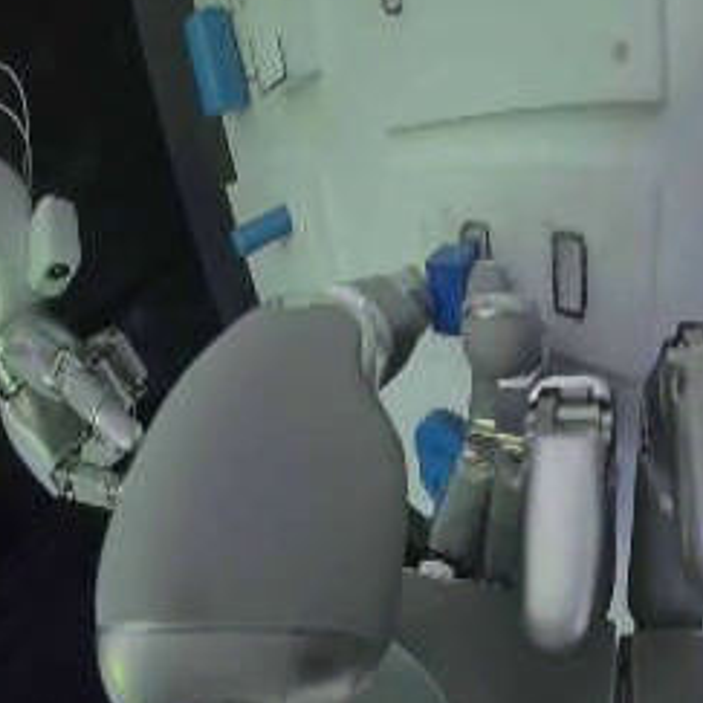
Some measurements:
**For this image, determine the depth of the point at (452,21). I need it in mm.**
104 millimetres

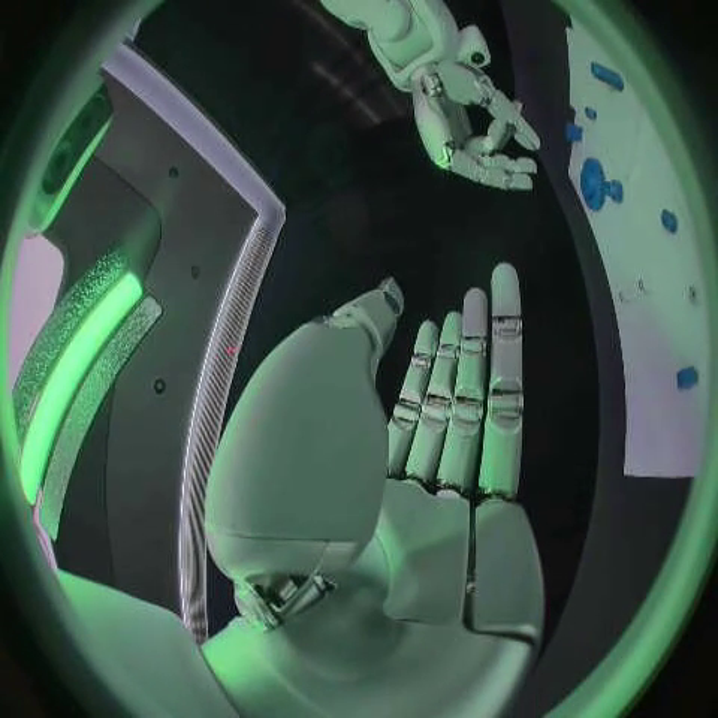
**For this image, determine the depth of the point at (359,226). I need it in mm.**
938 millimetres

